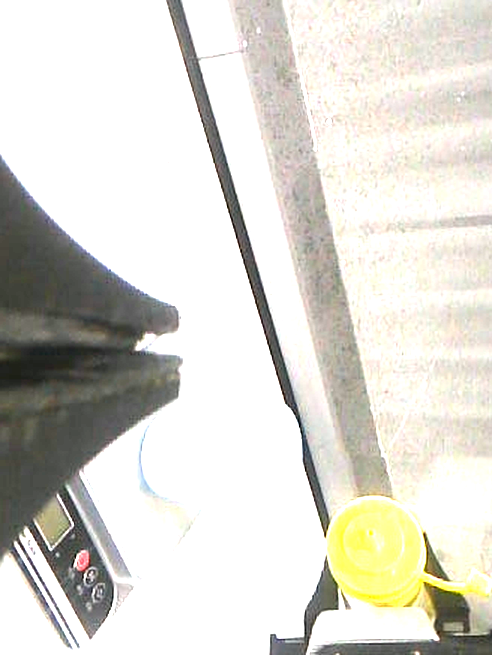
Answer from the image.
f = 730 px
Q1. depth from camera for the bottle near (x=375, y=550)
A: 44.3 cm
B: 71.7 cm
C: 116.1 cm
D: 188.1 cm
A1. A

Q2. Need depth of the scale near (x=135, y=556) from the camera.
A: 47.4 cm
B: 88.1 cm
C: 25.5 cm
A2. A

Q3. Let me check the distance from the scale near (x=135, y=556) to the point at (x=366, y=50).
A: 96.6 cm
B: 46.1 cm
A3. B

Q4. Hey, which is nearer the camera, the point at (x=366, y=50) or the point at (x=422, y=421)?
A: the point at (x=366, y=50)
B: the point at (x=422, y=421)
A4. A

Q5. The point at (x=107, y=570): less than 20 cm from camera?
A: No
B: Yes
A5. A

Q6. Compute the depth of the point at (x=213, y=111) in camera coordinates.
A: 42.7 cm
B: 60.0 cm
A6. B

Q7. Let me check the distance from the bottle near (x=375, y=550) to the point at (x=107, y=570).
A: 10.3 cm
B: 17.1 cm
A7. B

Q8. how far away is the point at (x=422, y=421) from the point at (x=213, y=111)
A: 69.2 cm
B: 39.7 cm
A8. B

